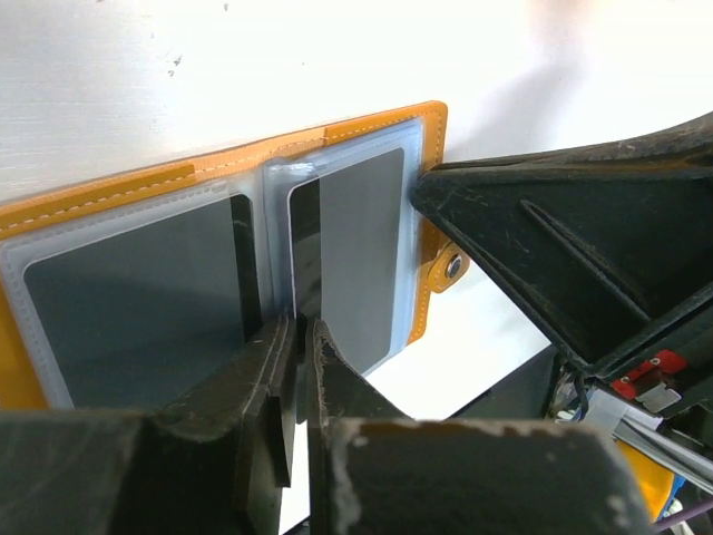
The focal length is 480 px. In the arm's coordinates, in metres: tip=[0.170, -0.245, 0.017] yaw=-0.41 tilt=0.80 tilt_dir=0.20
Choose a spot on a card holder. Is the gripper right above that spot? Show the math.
Card holder: pixel (104, 284)
Going straight down, the gripper lands at: (277, 310)
Gap right in the image: about -0.052 m
Gap up in the image: about 0.030 m
Image right, in the arm's axes = (cos(yaw), sin(yaw)) = (cos(-0.41), sin(-0.41)) = (0.917, -0.399)
Image up, in the arm's axes = (-sin(yaw), cos(yaw)) = (0.399, 0.917)
Move = gap right * image right + gap up * image up = -0.052 * (0.917, -0.399) + 0.030 * (0.399, 0.917) = (-0.036, 0.048) m
New position = tip + move = (0.170, -0.245) + (-0.036, 0.048) = (0.134, -0.197) m
Distance to move = sqrt((-0.036)^2 + 0.048^2) = 0.060 m
Lined up (within 0.02 m)? 0.060 >= 0.02, so no
